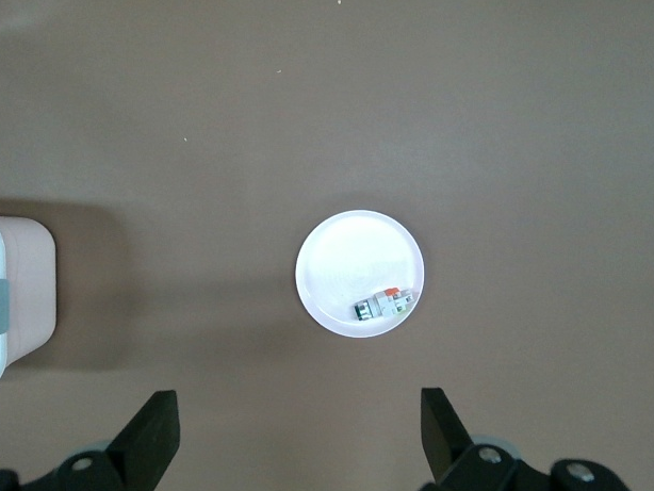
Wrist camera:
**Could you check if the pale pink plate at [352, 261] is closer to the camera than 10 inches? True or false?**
false

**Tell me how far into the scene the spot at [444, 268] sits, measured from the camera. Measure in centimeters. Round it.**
about 61 centimeters

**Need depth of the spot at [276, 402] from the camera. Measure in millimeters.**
about 626 millimeters

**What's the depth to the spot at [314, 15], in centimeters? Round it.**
about 58 centimeters

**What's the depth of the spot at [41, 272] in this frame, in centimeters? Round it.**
about 57 centimeters

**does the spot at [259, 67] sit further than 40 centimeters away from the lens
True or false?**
true

